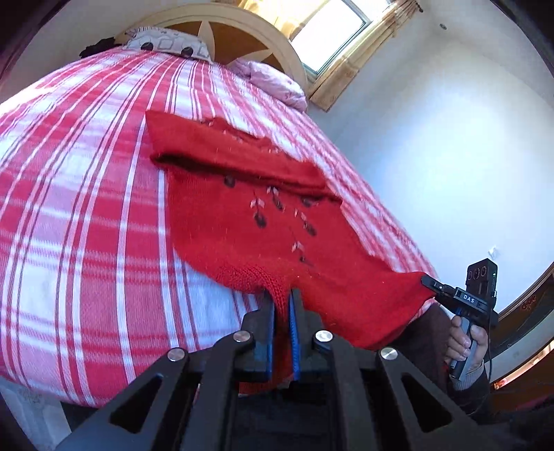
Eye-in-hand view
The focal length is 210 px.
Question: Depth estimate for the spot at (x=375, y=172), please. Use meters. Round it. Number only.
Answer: 1.89

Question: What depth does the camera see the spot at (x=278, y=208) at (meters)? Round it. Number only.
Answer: 0.34

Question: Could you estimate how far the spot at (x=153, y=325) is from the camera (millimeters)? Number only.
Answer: 138

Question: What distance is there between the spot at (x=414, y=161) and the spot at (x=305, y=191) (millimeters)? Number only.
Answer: 1735

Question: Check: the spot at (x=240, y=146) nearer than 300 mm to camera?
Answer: No.

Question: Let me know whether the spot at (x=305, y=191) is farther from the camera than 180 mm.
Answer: Yes.

